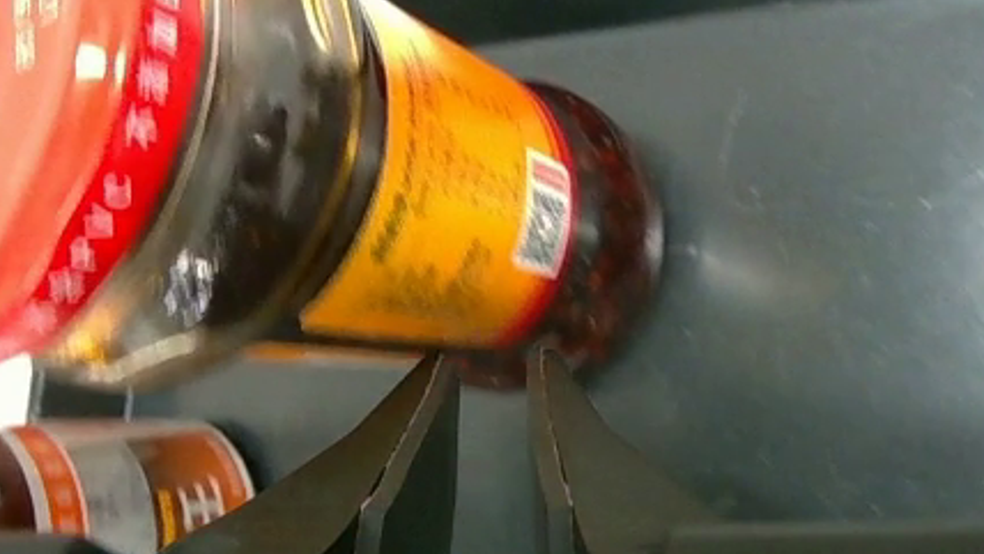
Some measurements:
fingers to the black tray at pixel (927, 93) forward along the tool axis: 2.1 inches.
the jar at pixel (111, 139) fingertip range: 3.2 inches.
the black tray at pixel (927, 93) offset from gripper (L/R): 3.3 inches to the right.
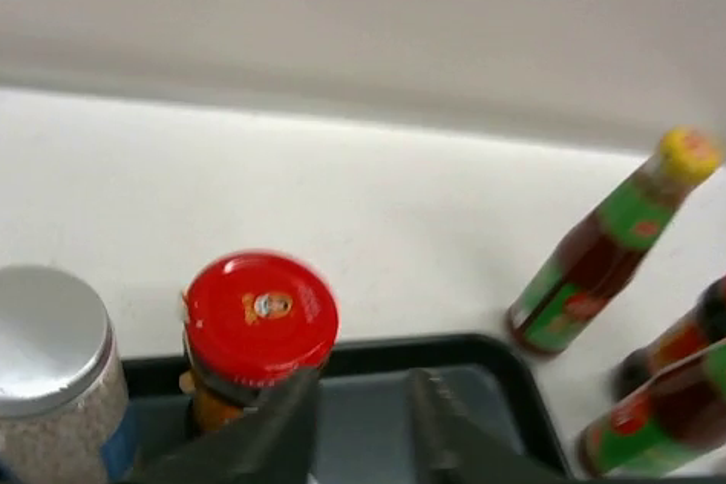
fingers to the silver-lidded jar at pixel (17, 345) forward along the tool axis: 1.6 inches.
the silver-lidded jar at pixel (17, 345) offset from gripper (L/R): 4.7 inches to the left.
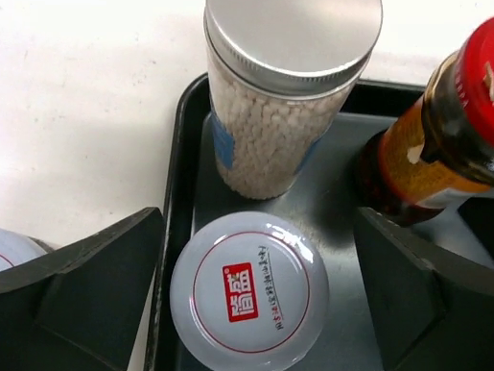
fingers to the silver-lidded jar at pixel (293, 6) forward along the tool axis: 1.3 inches.
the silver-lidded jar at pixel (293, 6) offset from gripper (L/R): 0.5 inches to the right.
